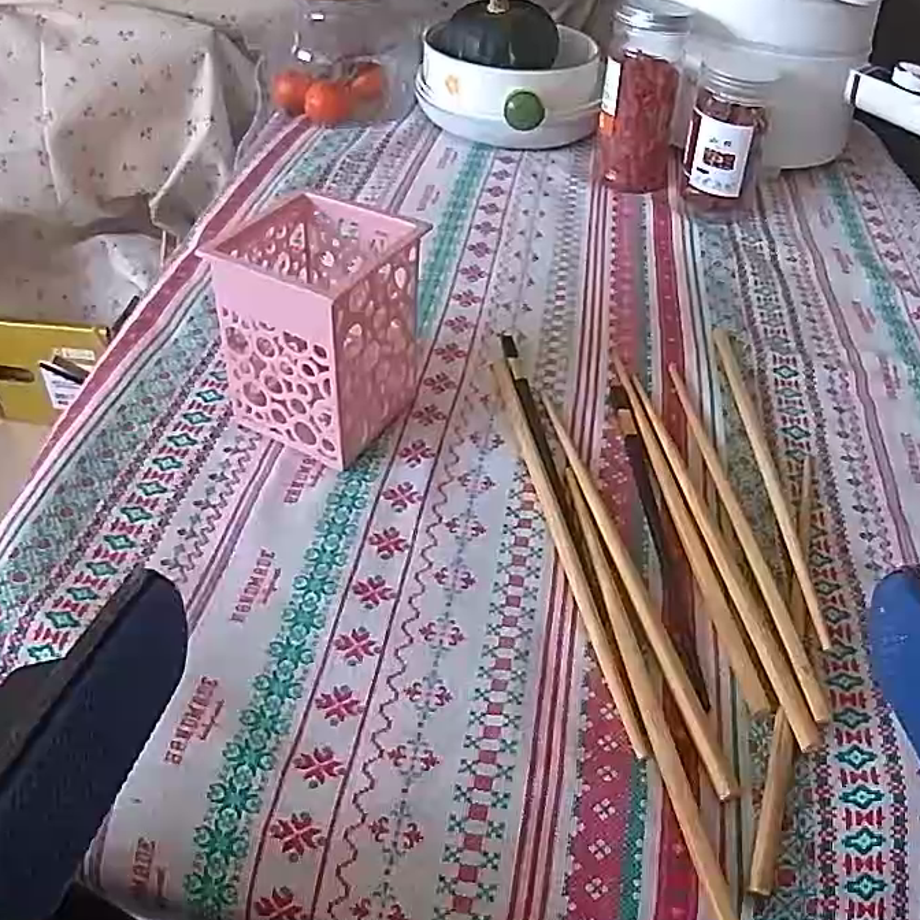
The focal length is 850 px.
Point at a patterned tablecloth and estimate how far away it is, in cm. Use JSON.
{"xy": [396, 685], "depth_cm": 30.0}
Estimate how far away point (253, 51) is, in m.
0.772
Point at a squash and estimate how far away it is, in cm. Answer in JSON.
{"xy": [501, 32], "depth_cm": 67.5}
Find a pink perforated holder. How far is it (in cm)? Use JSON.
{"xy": [322, 325], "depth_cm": 34.4}
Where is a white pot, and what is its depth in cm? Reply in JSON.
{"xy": [786, 54], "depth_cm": 63.2}
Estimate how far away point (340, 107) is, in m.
0.713
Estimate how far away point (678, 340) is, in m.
0.506
